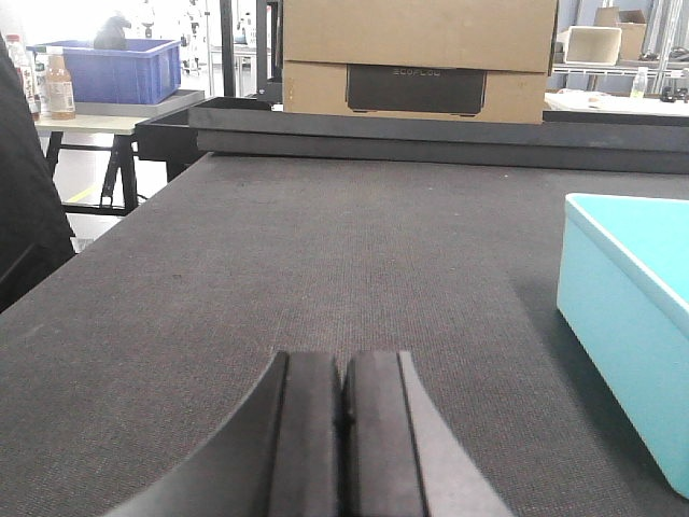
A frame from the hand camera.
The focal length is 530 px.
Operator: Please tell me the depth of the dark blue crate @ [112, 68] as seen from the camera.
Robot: 58.6 in.
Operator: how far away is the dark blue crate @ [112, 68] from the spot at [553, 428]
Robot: 58.8 in.
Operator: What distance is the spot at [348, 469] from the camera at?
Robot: 3.0 in.
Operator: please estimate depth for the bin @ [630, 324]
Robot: 13.2 in.
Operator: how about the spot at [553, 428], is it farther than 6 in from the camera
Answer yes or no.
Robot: Yes.
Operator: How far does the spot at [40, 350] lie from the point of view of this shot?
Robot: 15.4 in.
